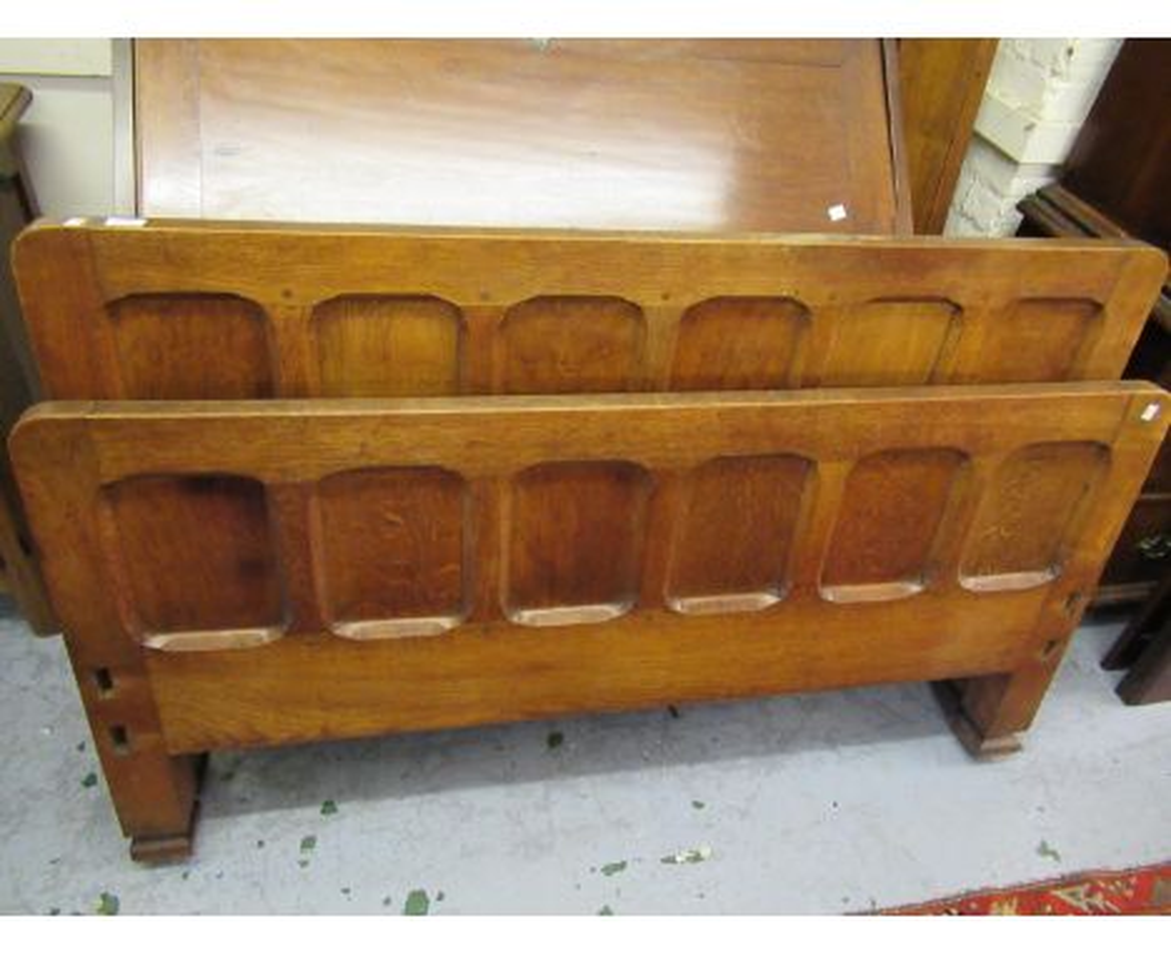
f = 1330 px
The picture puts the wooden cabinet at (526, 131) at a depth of 1.72 m.
